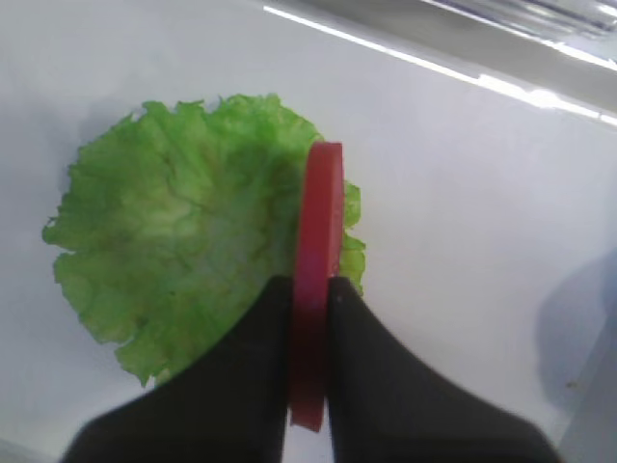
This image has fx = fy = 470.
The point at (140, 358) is 0.7 in above the table.
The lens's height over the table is 7.7 in.
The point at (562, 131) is 0.0 in above the table.
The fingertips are 3.3 in off the table.
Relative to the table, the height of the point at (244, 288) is 0.6 in.
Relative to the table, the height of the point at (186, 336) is 0.6 in.
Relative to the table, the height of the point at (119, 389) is 0.0 in.
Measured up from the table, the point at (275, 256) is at 0.6 in.
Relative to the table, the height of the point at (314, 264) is 3.7 in.
